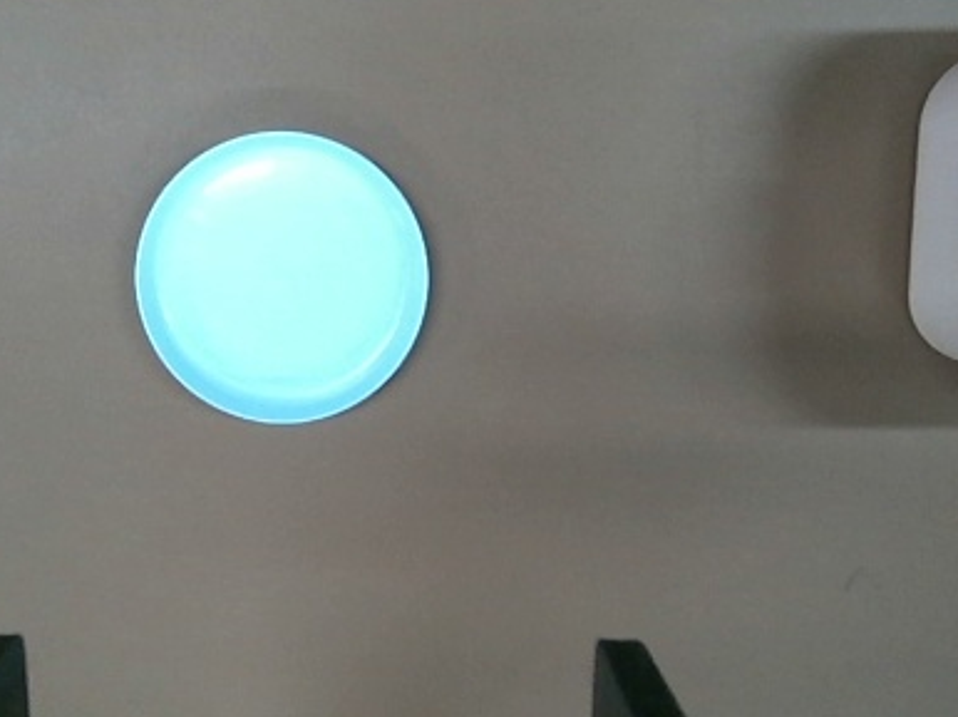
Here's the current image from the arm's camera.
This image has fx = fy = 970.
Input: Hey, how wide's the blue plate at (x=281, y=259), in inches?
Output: 7.2 in
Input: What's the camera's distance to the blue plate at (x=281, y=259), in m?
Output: 0.619 m
